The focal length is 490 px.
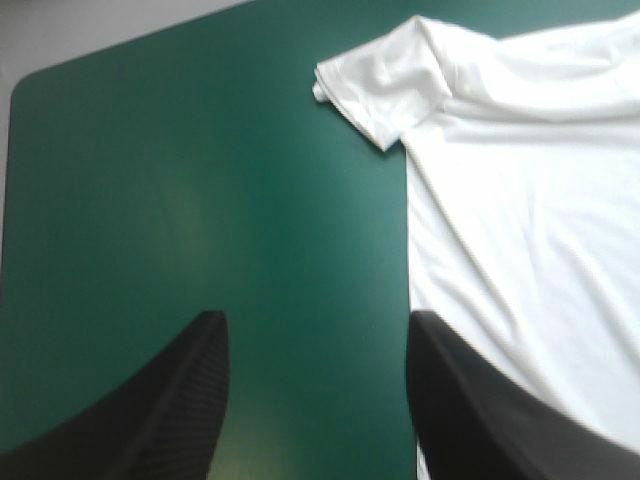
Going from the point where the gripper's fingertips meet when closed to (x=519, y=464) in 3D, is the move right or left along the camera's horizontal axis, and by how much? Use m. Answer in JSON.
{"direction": "right", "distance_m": 0.023}

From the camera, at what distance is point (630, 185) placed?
1.373 ft

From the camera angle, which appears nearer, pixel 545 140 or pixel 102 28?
pixel 545 140

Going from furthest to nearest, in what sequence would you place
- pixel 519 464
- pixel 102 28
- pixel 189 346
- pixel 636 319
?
pixel 102 28 → pixel 636 319 → pixel 189 346 → pixel 519 464

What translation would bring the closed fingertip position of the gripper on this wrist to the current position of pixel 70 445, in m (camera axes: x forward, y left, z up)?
(-0.054, 0.034, 0.001)

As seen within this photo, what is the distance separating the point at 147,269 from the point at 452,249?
0.954 feet

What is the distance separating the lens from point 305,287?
0.446 meters

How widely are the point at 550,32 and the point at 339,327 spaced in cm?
35.3

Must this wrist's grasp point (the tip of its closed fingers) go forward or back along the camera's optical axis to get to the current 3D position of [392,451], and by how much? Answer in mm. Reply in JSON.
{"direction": "forward", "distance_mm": 260}

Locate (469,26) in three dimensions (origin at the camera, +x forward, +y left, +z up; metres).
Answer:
(0.520, -0.160, 0.197)

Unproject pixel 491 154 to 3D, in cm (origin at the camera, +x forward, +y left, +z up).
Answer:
(45.7, -16.2, 5.6)

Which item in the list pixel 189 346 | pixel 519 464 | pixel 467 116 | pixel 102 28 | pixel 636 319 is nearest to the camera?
pixel 519 464

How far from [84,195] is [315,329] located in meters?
0.300

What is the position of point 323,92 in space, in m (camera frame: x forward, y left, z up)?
(0.523, -0.008, 0.130)

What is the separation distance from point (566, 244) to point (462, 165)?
110 mm

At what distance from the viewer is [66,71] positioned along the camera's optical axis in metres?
0.624

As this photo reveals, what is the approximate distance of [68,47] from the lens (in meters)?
0.643

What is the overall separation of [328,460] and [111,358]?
0.720 feet

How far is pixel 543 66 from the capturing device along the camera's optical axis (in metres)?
0.471

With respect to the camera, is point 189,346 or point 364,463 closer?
point 189,346

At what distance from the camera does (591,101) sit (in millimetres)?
456

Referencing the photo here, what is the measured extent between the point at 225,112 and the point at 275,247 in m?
0.174

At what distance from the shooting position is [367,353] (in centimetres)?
41.2

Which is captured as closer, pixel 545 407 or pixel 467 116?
pixel 545 407

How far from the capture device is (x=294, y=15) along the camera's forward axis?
579mm

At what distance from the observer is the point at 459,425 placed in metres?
0.083

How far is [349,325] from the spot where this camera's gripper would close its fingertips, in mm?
312
